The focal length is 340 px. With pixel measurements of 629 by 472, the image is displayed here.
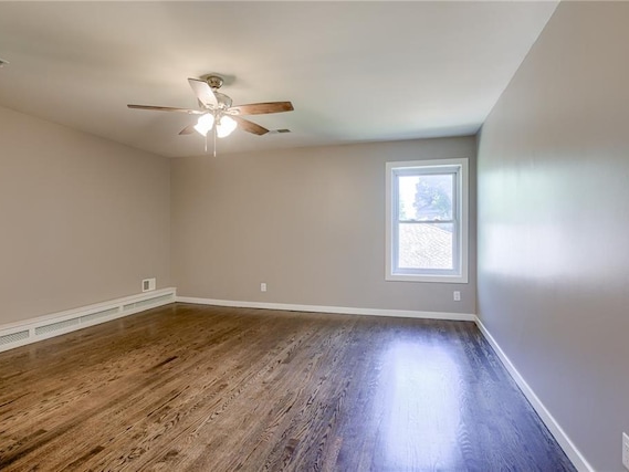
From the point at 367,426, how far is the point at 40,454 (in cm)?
184

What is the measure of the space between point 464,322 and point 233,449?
3.53 meters

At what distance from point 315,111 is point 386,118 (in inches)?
32.8

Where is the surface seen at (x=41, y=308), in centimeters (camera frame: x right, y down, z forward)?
(-309, 83, 370)

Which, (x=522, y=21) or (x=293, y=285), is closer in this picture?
(x=522, y=21)

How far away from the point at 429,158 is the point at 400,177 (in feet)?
1.50

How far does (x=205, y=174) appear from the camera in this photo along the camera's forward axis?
5.55 meters

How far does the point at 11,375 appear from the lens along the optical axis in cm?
274

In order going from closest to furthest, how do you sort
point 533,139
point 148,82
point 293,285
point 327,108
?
point 533,139
point 148,82
point 327,108
point 293,285

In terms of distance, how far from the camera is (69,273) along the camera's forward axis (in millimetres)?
4011

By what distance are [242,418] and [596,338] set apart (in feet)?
6.50

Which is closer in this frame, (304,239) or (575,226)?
(575,226)

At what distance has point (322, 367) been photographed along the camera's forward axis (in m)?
3.00

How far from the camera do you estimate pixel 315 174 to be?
5.03 m

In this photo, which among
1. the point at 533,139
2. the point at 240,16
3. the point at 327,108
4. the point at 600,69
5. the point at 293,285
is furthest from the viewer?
the point at 293,285

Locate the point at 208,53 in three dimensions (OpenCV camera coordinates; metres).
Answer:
(-0.75, -1.28, 2.34)

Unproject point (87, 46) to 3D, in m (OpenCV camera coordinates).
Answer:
(-1.55, -1.29, 2.24)

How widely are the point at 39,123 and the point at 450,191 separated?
5099 mm

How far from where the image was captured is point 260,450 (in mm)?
1852

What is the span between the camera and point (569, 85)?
1800 millimetres

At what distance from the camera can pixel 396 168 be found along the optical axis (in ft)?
15.6

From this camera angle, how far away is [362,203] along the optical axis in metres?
4.86

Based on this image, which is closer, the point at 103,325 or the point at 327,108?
the point at 327,108
